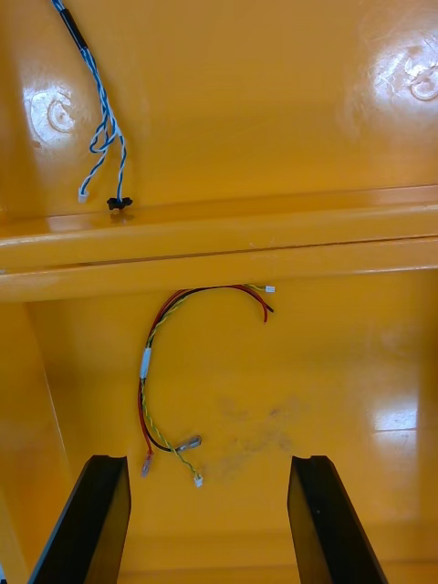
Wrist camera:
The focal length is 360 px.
measured depth of the point at 133,407 = 26.0 centimeters.
camera range to the point at 404,376 = 25.2 centimeters.
camera-to-point at 341,214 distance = 16.0 centimeters.
the point at 147,112 depth estimate = 20.4 centimeters.
distance from camera to the point at 409,108 = 20.3 centimeters.
estimated 3D distance, the point at 404,376 to the point at 133,407 = 19.4 centimeters.
the point at 125,65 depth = 19.8 centimeters.
